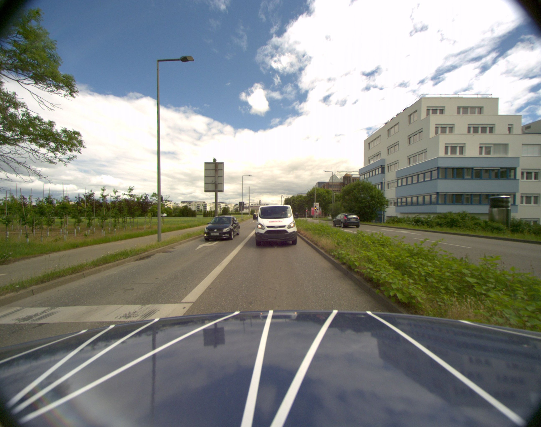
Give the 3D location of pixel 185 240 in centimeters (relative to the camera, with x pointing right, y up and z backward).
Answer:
(-497, -144, -1096)

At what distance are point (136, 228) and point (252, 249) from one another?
88.5 ft

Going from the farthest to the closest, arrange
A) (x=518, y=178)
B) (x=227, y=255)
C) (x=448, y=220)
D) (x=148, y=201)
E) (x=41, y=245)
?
(x=518, y=178), (x=148, y=201), (x=448, y=220), (x=41, y=245), (x=227, y=255)

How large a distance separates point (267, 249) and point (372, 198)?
20673 millimetres

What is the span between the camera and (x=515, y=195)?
28.2 meters

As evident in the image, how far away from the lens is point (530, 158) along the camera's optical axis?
28118 mm

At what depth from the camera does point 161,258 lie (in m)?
7.36

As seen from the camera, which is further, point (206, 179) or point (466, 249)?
point (206, 179)

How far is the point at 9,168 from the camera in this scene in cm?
868

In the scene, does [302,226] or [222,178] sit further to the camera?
[222,178]

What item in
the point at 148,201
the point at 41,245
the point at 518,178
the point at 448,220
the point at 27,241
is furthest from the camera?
the point at 518,178

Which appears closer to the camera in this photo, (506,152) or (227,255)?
(227,255)

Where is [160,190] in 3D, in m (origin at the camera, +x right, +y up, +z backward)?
(-6.22, 1.43, -10.65)

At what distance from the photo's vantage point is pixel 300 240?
11.1 m

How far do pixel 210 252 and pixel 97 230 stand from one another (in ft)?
96.7

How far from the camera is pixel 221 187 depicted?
859 inches

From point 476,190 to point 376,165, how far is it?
18.4 meters

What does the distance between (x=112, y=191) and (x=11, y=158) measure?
73.6 ft

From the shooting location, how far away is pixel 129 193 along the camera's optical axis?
28162 mm

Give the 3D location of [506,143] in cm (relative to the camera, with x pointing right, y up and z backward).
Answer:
(3460, 1065, -2804)

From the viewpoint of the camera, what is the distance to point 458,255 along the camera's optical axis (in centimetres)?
697

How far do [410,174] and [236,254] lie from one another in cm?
3649

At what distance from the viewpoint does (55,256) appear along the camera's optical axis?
979 cm
